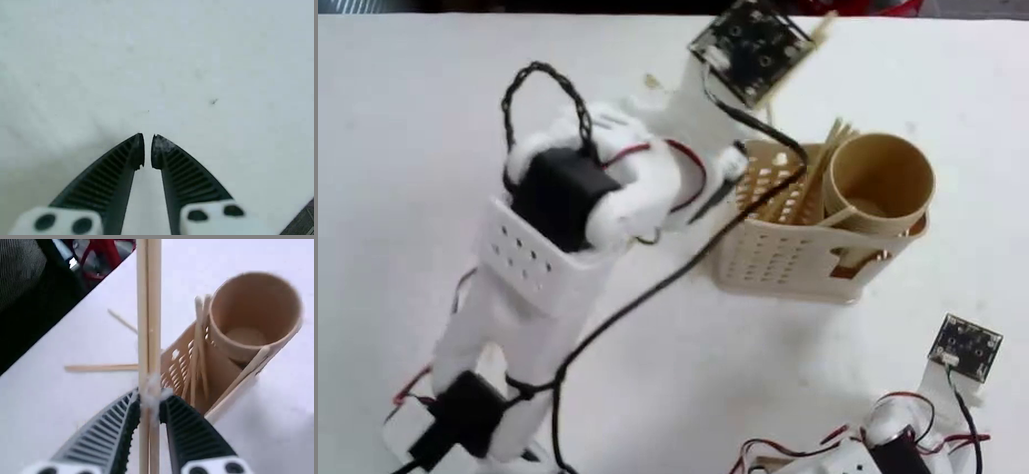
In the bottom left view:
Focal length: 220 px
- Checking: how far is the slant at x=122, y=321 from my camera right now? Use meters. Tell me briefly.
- The camera is 0.437 meters from the slant at x=122, y=321.
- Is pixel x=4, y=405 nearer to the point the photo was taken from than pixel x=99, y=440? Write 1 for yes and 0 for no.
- 0
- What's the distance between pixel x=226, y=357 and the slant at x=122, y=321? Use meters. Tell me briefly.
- Just about 0.259 meters.
